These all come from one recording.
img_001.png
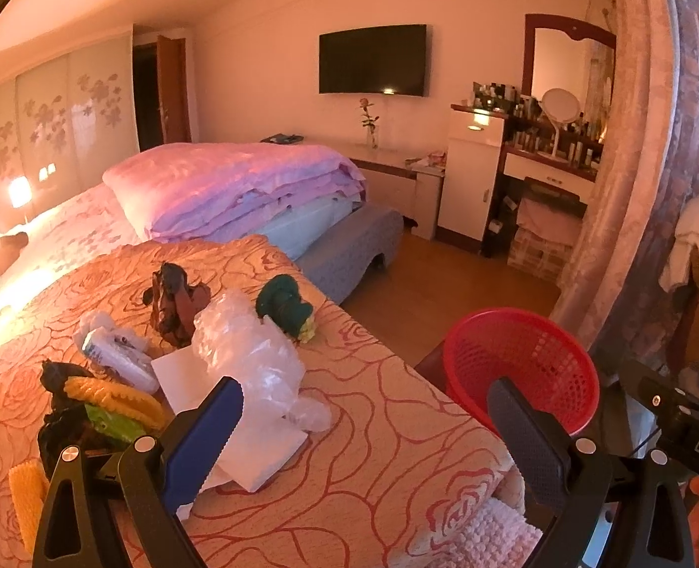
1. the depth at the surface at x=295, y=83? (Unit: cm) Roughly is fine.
Approximately 230 cm
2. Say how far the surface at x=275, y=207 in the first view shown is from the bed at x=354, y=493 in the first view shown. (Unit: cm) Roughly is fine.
Approximately 90 cm
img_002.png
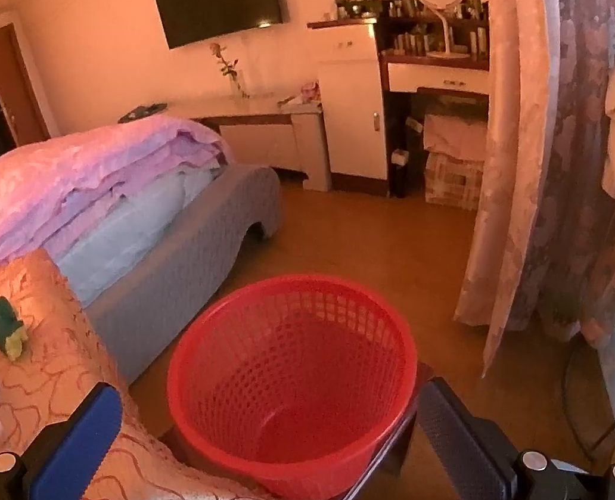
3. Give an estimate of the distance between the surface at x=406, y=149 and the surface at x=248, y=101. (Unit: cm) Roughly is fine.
Approximately 98 cm
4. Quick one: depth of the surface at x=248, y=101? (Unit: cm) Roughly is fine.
Approximately 200 cm
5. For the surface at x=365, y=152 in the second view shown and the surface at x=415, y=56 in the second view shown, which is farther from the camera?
The surface at x=365, y=152 in the second view shown
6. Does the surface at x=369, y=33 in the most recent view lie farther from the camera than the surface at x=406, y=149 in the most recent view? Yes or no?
No
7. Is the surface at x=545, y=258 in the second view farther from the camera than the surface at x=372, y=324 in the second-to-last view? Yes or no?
No
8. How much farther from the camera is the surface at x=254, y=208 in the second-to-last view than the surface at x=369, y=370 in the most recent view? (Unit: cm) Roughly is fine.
55 cm
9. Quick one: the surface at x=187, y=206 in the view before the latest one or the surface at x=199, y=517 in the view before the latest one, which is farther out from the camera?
The surface at x=187, y=206 in the view before the latest one
